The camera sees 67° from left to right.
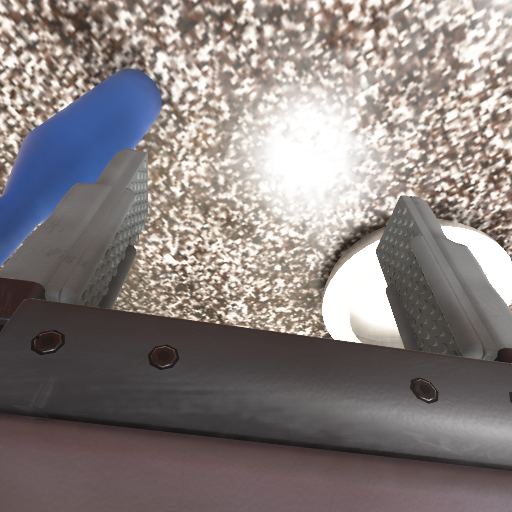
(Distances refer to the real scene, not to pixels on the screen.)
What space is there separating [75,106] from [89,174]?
2.80 inches

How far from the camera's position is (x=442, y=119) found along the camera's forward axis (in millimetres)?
426

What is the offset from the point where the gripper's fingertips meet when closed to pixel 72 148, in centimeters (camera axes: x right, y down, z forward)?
(-12.6, -5.1, 10.2)

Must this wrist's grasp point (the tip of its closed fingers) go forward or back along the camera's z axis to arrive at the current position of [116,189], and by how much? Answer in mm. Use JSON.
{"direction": "back", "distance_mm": 36}

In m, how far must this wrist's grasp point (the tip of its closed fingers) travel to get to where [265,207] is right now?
0.348

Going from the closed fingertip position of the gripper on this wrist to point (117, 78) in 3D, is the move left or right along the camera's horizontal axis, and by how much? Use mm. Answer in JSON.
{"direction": "left", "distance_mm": 137}

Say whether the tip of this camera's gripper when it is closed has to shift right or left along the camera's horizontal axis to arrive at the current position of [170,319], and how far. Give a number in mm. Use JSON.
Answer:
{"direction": "left", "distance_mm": 21}

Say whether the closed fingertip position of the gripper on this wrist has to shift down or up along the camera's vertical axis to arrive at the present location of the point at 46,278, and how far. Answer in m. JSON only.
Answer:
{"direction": "down", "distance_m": 0.025}

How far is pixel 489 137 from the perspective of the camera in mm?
436

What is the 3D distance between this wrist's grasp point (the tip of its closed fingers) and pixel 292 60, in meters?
0.303

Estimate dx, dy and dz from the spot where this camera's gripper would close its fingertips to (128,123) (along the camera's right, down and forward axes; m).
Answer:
(-0.113, -0.091, 0.173)

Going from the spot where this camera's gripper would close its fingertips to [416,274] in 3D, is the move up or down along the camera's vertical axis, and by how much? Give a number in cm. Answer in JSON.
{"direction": "down", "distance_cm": 2.6}

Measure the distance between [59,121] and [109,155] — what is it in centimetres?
3.8

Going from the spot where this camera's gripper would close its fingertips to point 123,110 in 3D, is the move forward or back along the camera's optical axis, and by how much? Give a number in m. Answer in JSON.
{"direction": "forward", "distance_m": 0.173}

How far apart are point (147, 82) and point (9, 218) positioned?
248 mm

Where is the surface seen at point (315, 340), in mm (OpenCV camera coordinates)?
(11, 15, 69)

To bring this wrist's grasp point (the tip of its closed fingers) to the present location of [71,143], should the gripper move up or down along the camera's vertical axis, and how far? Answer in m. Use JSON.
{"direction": "up", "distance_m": 0.054}

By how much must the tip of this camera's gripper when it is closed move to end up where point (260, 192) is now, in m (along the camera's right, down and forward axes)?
(0.000, -0.060, 0.333)

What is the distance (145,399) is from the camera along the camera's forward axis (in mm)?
55

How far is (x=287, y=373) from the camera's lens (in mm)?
63
